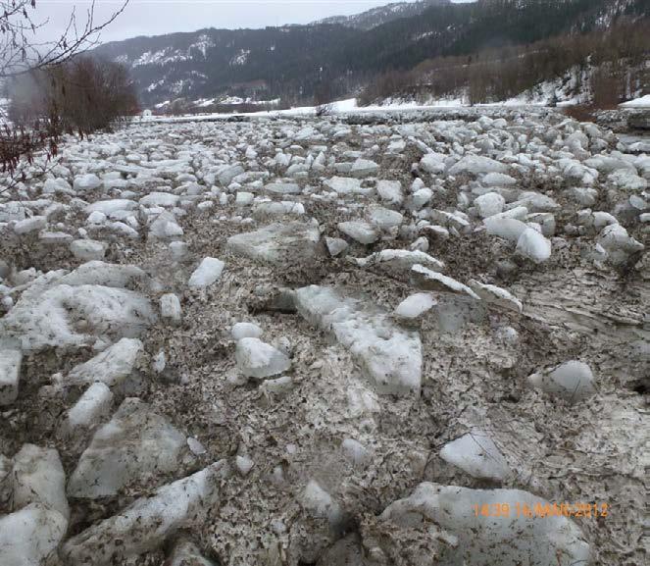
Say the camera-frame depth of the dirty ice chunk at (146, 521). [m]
About 2.114m from the camera.

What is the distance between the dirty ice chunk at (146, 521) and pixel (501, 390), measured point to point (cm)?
About 189.8cm apart.

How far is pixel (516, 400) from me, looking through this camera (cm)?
Close to 273.5cm.

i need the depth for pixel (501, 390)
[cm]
Around 279.0cm.

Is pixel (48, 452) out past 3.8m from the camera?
no

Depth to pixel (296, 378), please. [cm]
Somewhere near 287.1cm.

